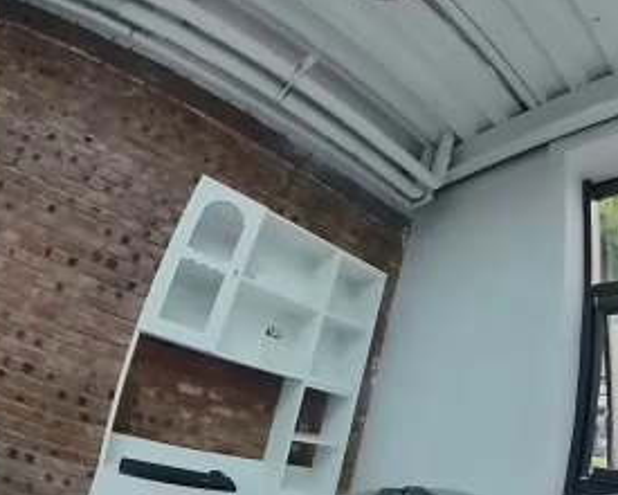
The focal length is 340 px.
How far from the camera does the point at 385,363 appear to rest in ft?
6.444

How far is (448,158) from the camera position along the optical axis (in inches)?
80.44

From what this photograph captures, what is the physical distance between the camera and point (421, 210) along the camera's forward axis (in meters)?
2.409

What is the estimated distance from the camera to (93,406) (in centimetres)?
130.2

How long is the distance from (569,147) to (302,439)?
1971mm

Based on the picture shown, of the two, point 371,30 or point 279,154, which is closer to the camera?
point 371,30

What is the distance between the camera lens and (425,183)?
1.952 m

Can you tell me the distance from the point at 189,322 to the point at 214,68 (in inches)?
50.90

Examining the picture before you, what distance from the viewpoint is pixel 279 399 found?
1.566 meters

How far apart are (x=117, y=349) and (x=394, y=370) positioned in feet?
4.731

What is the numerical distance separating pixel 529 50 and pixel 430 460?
2.123 meters

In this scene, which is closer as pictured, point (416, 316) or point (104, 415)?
point (104, 415)

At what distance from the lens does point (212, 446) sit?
1.447 metres

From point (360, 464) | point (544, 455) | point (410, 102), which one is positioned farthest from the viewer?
point (410, 102)

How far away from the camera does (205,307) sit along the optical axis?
1330mm

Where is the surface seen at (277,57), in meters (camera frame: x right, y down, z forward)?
(-0.175, -0.898, 1.619)

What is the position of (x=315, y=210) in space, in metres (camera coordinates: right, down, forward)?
(0.037, -0.219, 2.066)

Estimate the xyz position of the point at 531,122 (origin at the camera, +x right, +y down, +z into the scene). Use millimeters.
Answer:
(1168, -757, 1631)

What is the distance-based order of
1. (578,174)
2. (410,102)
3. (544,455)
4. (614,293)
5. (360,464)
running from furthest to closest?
(410,102), (360,464), (578,174), (614,293), (544,455)

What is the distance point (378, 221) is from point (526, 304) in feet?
3.877

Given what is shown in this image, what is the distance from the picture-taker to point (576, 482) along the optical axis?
84.4 centimetres

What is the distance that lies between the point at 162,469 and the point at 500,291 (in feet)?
5.505
